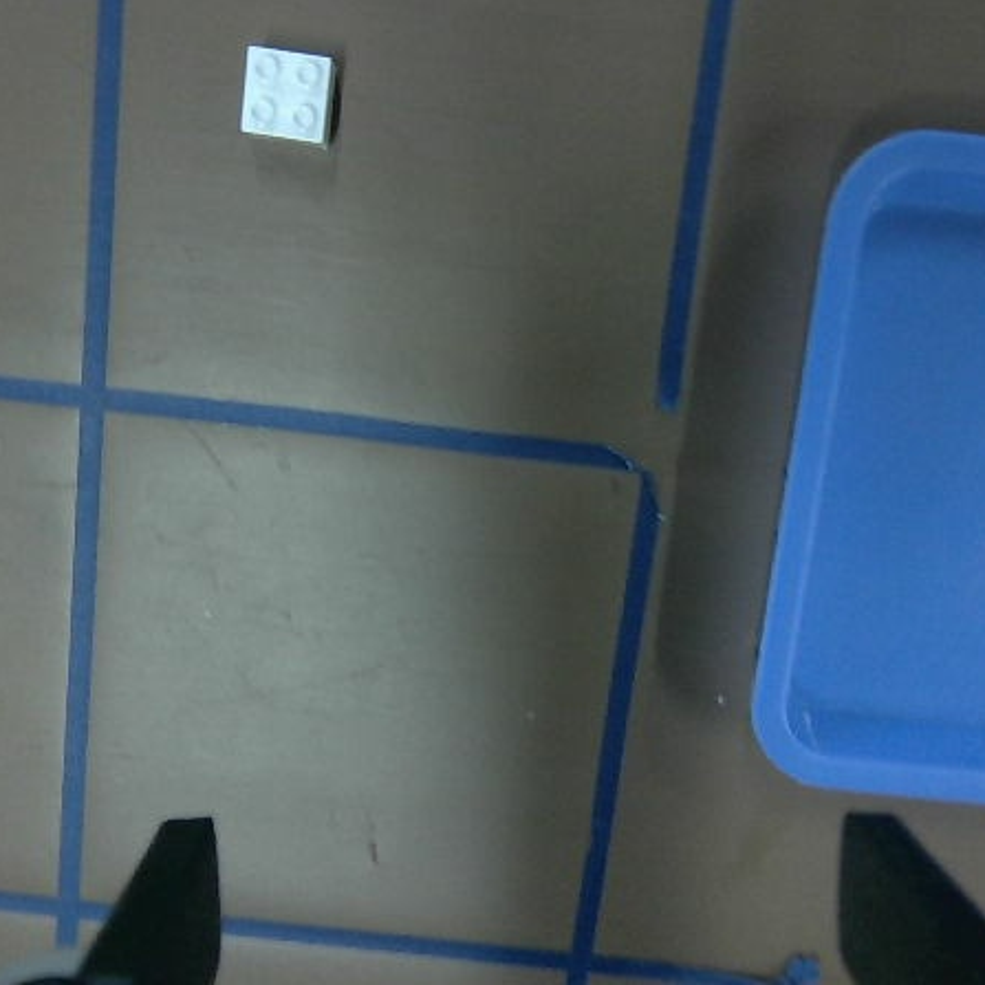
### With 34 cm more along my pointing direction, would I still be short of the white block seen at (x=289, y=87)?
No

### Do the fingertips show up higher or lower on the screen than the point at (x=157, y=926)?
Higher

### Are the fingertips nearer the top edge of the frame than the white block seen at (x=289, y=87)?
No

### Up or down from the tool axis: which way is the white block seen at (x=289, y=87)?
Up

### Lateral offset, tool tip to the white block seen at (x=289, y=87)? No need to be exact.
Left 8 cm

